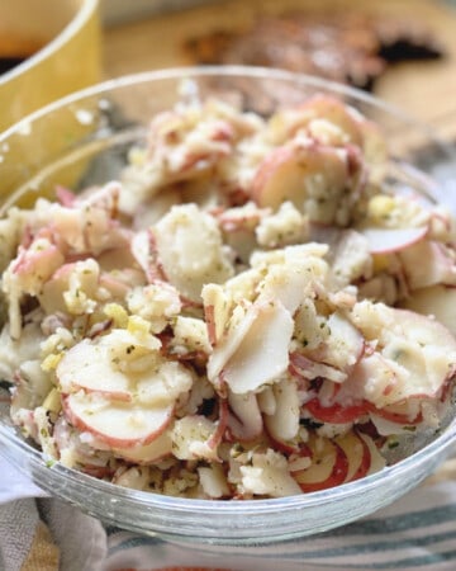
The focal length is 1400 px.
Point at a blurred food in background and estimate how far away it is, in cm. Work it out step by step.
Location: (322, 46)
Edge pixels: (185, 46), (441, 46)
Span in pixels = 441 − 185 = 256 px
Real span ≈ 20.0 cm
Depth = focal length × real span / span in pixels = 1400 × 20.0 / 256 = 109.4 cm
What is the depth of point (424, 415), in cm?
70.8
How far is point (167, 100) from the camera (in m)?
0.911
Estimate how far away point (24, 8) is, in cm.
92.7
